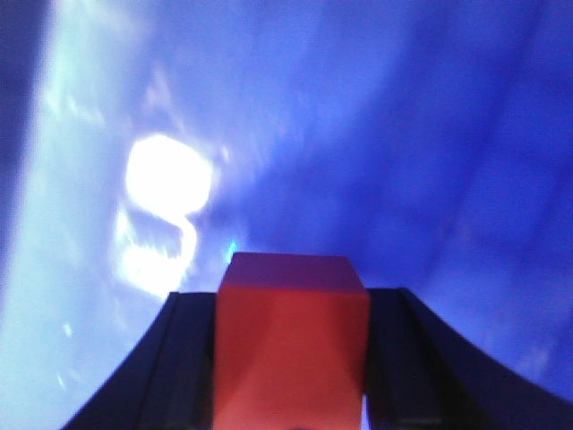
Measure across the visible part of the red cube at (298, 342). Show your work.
Real size ≈ 3.6 cm
Edges: (215, 340), (366, 344)
Size in the image = √((366 - 215)² + (344 - 340)²) = 151 px
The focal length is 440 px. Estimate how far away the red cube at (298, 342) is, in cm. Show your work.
Depth = focal length × real size / size in the image = 440 × 3.6 / 151 = 10.5 cm
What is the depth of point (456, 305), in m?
0.192
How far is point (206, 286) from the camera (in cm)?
18.7
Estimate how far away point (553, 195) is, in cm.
18.6
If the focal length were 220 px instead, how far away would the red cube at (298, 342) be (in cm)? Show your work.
Depth = focal length × real size / size in the image = 220 × 3.6 / 151 = 5.2 cm
